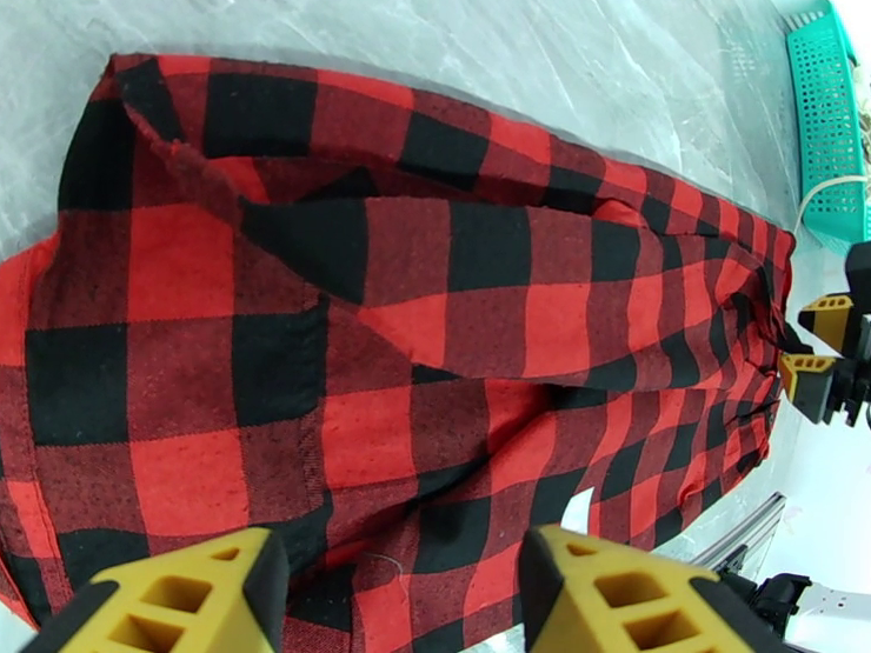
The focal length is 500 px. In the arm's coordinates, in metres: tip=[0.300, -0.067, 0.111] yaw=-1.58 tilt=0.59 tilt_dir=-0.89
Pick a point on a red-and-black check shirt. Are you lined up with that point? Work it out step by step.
Red-and-black check shirt: at (223, 353)
Going straight down, the gripper lands at: (290, 414)
Error right in the picture ≈ -0.023 m
Error up in the picture ≈ 0.024 m
Picture right, in the arm's axes = (cos(yaw), sin(yaw)) = (cos(-1.58), sin(-1.58)) = (-0.009, -1.000)
Picture up, in the arm's axes = (-sin(yaw), cos(yaw)) = (1.000, -0.009)
Move = error right * picture right + error up * picture up = -0.023 * (-0.009, -1.000) + 0.024 * (1.000, -0.009) = (0.024, 0.023) m
New position = tip + move = (0.300, -0.067) + (0.024, 0.023) = (0.324, -0.044) m
Length of the move = sqrt(0.024^2 + 0.023^2) = 0.033 m
Lined up (within 0.02 m)? 0.033 >= 0.02, so no
